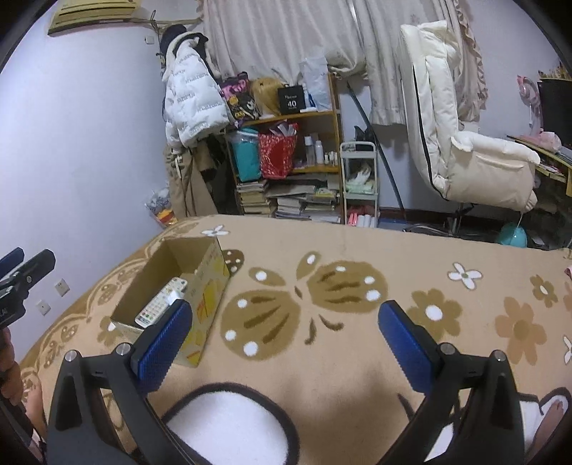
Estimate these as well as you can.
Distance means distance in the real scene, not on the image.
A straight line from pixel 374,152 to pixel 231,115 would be eighty centimetres long.
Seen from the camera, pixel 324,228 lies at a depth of sixty-two centimetres.
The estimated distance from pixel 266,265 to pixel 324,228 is twenty-one centimetres.
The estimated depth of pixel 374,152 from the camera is ninety-nine centimetres.
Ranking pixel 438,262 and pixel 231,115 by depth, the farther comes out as pixel 231,115.
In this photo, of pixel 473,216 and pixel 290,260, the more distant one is pixel 473,216.
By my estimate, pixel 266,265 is fifty-one centimetres from the camera.
